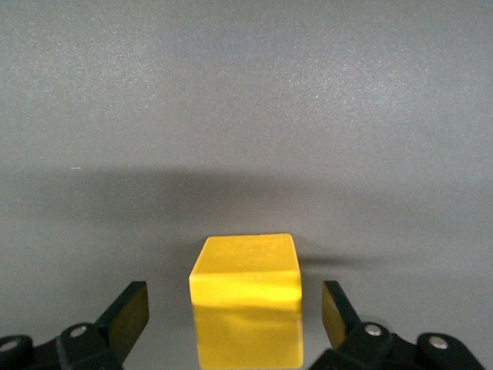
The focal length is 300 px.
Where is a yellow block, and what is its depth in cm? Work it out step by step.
Position in the image: (245, 277)
Edge pixels: (192, 303), (300, 300)
Size in the image = sqrt((300 - 192)^2 + (303 - 300)^2) = 108 px
Actual size ≈ 4.5 cm
Depth = focal length * actual size / size in the image = 300 * 4.5 / 108 = 12.5 cm
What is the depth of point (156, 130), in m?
0.166
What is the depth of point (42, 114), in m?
0.166
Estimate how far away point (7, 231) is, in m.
0.179
